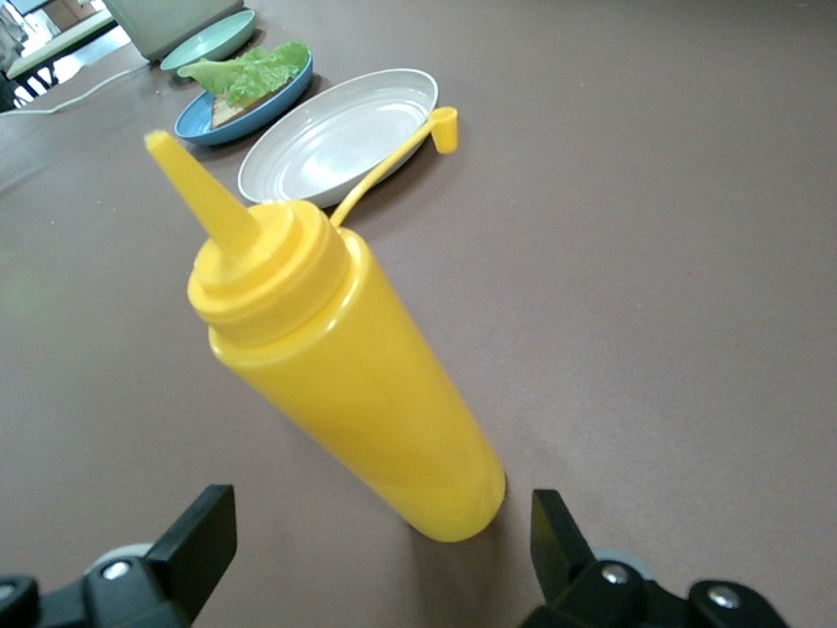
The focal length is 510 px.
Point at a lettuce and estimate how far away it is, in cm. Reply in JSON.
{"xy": [254, 75], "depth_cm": 60.9}
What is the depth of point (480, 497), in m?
0.188
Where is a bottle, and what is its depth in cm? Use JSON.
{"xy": [304, 313], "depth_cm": 10.8}
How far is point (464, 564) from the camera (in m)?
0.203
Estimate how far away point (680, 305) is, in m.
0.243
